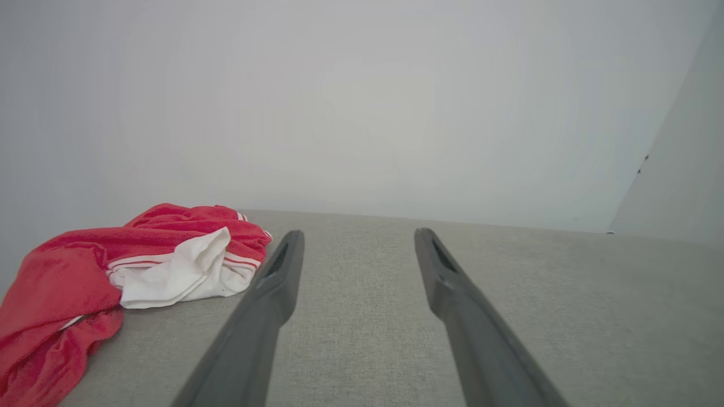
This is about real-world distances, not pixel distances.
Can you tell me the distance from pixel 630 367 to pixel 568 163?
514 mm

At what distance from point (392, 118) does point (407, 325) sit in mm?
412

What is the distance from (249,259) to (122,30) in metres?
0.487

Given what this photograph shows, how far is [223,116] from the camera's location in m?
0.545

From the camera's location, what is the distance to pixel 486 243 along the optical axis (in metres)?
0.398

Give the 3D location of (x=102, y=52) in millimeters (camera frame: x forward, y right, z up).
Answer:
(477, -458, 256)

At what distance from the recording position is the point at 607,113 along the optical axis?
587 millimetres

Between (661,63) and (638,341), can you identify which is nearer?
(638,341)

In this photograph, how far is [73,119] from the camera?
0.527 m

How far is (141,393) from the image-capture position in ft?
0.668

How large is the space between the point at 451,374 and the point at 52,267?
366 millimetres

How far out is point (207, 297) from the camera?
0.288 metres

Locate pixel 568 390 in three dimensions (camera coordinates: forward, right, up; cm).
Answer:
(21.6, 16.8, -15.8)

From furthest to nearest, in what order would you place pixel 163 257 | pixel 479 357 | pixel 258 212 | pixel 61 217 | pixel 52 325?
pixel 61 217, pixel 258 212, pixel 163 257, pixel 52 325, pixel 479 357

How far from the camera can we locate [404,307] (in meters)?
0.284

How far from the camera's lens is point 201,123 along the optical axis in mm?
549

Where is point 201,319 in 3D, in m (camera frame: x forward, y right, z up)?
(0.266, -0.152, -0.120)

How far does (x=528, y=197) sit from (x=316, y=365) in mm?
626

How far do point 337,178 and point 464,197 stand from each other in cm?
29.5

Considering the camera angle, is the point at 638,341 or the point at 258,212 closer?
the point at 638,341

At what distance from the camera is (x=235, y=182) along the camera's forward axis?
0.602 m

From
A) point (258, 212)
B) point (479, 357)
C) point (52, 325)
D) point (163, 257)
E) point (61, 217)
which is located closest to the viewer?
point (479, 357)
